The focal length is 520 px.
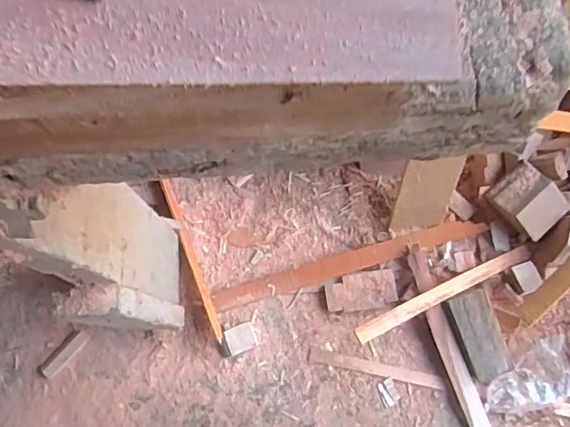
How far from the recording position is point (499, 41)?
0.22 meters

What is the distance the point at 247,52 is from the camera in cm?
16.1

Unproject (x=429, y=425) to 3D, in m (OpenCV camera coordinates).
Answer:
(0.218, 0.320, 0.788)

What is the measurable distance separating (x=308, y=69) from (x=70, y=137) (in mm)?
92

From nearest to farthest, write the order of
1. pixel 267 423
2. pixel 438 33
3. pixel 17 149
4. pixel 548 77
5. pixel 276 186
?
1. pixel 438 33
2. pixel 17 149
3. pixel 548 77
4. pixel 267 423
5. pixel 276 186

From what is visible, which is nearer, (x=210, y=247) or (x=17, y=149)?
(x=17, y=149)

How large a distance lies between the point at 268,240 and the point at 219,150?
2.048ft

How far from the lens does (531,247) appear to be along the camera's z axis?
820mm

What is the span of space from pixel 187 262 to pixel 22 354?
28.3cm

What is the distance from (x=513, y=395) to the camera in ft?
2.60

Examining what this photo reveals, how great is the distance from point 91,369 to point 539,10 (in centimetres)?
77.7

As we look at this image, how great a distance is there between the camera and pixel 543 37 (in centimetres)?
22.3

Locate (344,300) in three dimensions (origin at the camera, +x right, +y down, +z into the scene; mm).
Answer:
(94, 137, 818)

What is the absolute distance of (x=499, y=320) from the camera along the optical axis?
0.81 metres

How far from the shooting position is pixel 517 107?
22.6 centimetres

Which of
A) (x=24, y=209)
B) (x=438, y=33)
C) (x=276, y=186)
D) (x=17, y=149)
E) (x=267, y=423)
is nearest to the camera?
(x=438, y=33)

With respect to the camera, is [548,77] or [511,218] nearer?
[548,77]

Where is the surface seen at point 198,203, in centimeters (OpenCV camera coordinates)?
(-14.2, -1.7, 86.4)

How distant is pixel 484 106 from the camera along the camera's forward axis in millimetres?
221

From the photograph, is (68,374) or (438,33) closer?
(438,33)

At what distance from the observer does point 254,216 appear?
2.857 feet

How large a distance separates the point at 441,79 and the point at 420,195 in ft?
2.14

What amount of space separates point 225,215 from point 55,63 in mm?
710
